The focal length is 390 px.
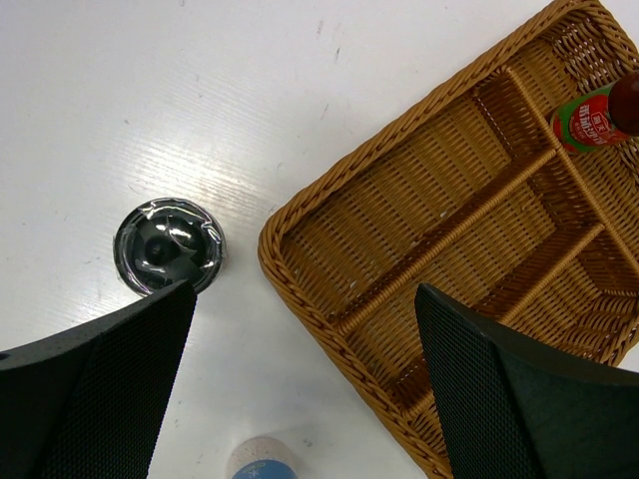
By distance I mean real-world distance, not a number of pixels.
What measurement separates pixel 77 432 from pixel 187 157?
277 millimetres

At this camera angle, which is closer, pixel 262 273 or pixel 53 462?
pixel 53 462

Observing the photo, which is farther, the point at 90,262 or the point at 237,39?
the point at 237,39

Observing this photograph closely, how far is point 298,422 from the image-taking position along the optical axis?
1.129ft

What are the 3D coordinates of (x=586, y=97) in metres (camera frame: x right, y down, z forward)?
(0.239, -0.129, 0.343)

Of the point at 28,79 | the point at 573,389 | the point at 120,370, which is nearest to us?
the point at 573,389

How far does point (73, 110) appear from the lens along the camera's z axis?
31.0 cm

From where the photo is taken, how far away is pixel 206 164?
0.33 metres

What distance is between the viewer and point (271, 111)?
342 millimetres

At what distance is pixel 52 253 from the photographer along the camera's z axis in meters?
0.31

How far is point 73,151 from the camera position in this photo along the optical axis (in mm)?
310

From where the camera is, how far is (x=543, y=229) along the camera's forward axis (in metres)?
0.39

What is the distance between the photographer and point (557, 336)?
0.39m

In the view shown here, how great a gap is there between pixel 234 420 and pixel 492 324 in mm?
290

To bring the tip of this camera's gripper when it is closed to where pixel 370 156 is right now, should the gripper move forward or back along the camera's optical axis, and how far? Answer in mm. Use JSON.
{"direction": "forward", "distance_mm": 149}

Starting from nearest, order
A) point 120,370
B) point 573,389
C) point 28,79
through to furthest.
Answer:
1. point 573,389
2. point 120,370
3. point 28,79

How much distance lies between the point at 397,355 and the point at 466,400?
0.27m

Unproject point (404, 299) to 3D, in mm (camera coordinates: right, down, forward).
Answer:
(80, 53, 359)

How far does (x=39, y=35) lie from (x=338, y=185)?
0.871 ft

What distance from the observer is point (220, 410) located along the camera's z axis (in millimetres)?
331

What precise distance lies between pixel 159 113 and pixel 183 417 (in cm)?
25.5

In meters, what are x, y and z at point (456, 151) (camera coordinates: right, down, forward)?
(0.133, -0.087, 0.372)

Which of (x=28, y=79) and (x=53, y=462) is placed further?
(x=28, y=79)

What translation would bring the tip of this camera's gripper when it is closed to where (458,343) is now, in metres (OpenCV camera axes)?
(0.043, 0.009, -0.046)

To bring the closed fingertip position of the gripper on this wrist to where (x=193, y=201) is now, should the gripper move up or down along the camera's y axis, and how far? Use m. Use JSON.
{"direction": "up", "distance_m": 0.052}

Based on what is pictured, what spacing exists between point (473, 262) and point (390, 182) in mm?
113

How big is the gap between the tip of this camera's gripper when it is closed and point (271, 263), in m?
0.13
